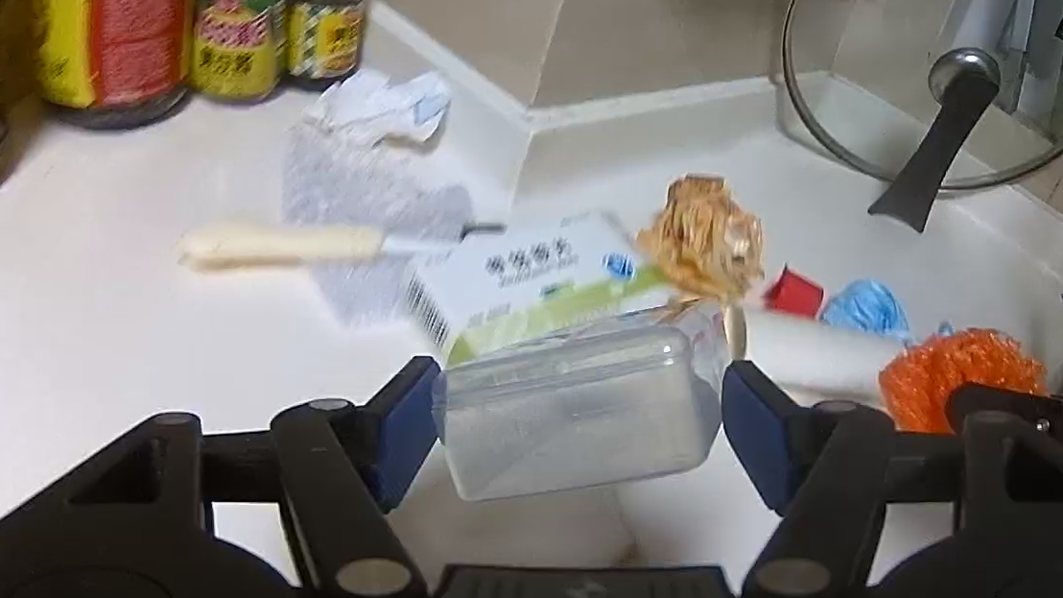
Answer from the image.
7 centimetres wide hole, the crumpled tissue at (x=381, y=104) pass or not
yes

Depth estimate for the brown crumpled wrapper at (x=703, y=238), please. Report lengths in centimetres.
41 centimetres

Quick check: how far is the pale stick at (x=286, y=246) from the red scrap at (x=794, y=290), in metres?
0.28 metres

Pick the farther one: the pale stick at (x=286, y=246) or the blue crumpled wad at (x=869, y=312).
the blue crumpled wad

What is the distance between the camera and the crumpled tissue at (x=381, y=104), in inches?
17 inches

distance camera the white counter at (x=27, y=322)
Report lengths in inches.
10 inches

